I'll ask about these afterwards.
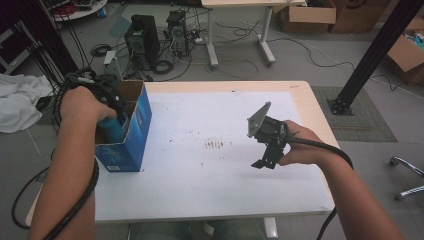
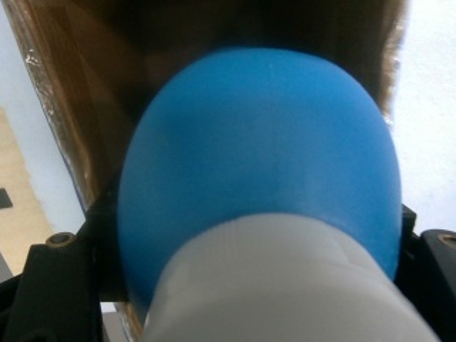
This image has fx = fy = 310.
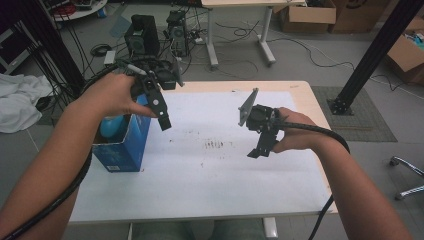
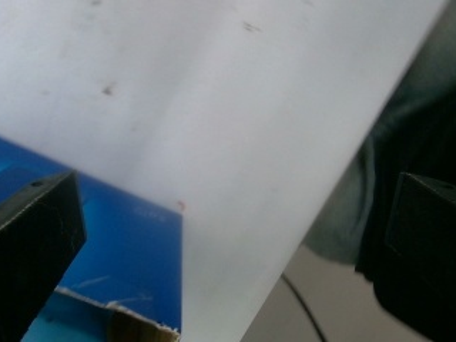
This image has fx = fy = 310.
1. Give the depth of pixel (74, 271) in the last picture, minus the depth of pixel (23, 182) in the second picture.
-10 cm
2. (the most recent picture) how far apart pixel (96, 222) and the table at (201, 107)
15 cm
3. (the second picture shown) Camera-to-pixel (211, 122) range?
8 cm
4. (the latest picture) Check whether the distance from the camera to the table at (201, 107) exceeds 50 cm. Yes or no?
no
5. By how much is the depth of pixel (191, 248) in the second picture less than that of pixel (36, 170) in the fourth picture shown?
19 cm
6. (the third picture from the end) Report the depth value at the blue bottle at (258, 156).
8 cm
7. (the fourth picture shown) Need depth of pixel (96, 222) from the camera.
23 cm
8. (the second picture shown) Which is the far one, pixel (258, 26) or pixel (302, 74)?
pixel (258, 26)
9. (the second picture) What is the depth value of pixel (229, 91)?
8 cm
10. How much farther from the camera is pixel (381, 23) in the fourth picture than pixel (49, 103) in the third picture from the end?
22 cm
